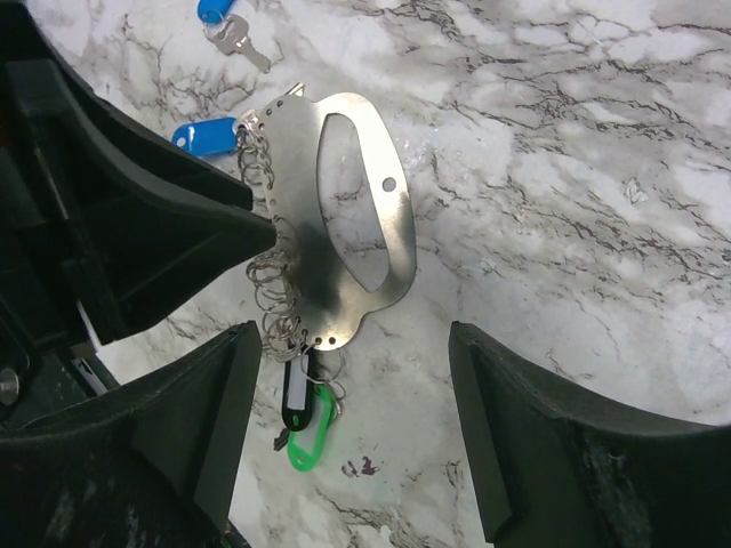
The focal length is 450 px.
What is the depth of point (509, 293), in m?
0.208
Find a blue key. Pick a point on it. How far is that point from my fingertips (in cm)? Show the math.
Where the fingertips would meet: pixel (351, 336), depth ≈ 14.9 cm
Blue key: pixel (209, 137), depth ≈ 27.8 cm
Ahead = object depth - fingertip depth = 27.8 - 14.9 = 12.9 cm
Right of the fingertips ≈ -9.4 cm
Down from the fingertips ≈ -10.7 cm
Total distance = √(ahead² + right² + down²) = √(12.9² + (-9.4)² + (-10.7)²) = 19.2 cm
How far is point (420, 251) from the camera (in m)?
0.228
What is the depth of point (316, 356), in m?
0.250
